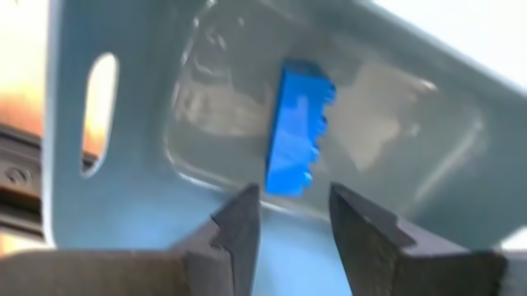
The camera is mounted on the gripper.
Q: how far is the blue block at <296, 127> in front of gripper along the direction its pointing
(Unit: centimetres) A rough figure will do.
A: approx. 3 cm
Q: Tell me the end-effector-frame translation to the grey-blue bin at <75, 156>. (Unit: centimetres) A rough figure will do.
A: 7 cm left; 2 cm up; 1 cm back
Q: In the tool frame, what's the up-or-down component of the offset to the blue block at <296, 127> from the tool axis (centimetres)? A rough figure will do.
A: 2 cm up
